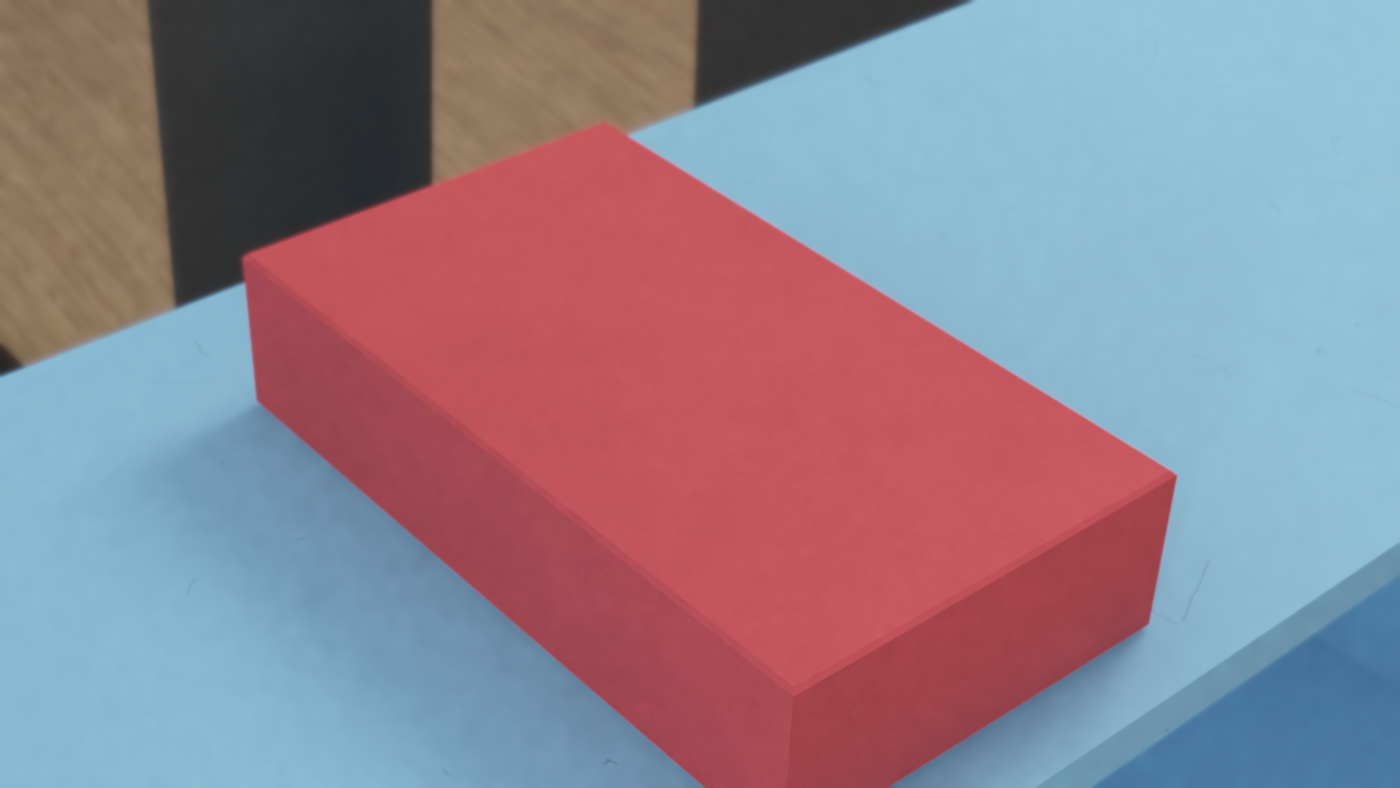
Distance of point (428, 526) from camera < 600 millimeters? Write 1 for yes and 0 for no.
1
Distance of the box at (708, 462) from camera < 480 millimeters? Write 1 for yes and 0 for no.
1
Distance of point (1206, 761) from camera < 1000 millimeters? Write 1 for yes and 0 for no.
1
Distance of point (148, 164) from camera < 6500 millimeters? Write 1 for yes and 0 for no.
1
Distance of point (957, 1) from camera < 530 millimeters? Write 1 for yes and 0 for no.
0
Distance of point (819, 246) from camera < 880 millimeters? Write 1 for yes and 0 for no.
1
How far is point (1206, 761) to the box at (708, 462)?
About 340 millimeters.
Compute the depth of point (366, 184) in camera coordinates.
About 686 millimeters.
